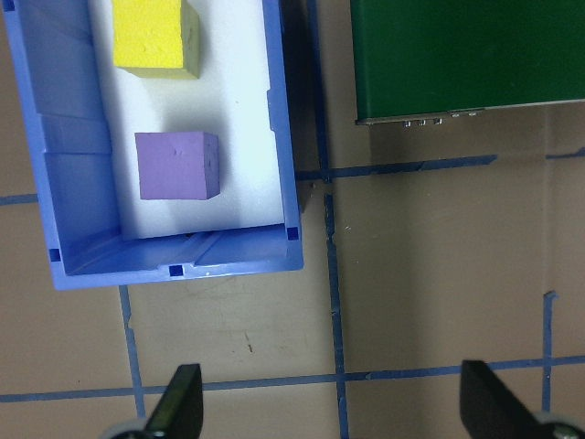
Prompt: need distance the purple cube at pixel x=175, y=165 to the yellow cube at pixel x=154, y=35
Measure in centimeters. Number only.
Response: 11

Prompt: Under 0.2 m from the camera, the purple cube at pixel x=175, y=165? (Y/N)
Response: N.

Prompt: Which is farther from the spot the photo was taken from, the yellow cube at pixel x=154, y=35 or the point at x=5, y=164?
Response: point at x=5, y=164

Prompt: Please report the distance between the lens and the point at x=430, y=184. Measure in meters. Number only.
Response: 0.46

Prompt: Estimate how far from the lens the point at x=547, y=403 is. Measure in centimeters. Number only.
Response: 49

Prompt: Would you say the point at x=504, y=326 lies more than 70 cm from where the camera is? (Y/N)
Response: N.

